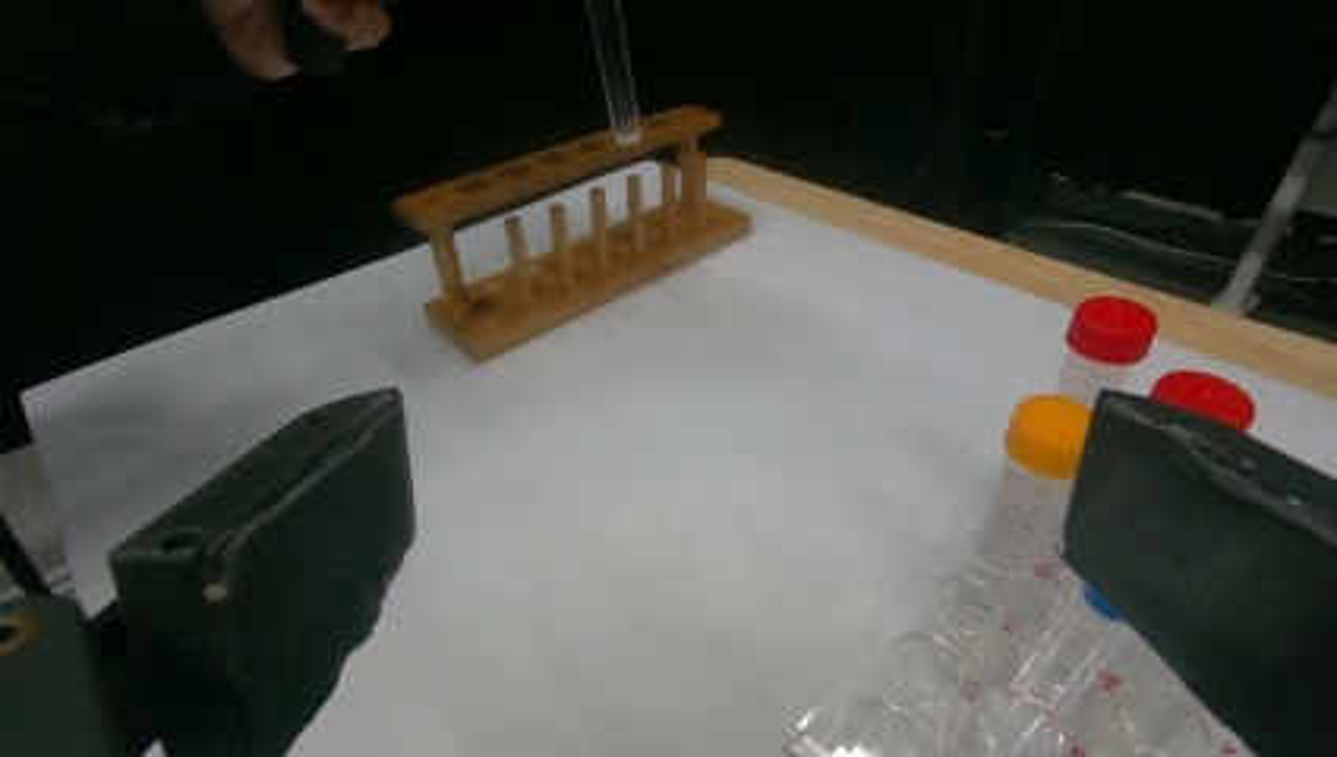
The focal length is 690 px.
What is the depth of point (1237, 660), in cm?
6.6
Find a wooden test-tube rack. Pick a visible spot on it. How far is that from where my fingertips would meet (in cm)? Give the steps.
Where the fingertips would meet: pixel (721, 418), depth ≈ 11.2 cm
Wooden test-tube rack: pixel (493, 310), depth ≈ 42.8 cm
Ahead = object depth − fingertip depth = 42.8 − 11.2 = 31.6 cm
Right of the fingertips ≈ -11.7 cm
Down from the fingertips ≈ -4.8 cm
Total distance = √(ahead² + right² + down²) = √(31.6² + (-11.7)² + (-4.8)²) = 34.0 cm
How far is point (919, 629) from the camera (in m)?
0.183
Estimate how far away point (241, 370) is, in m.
0.414
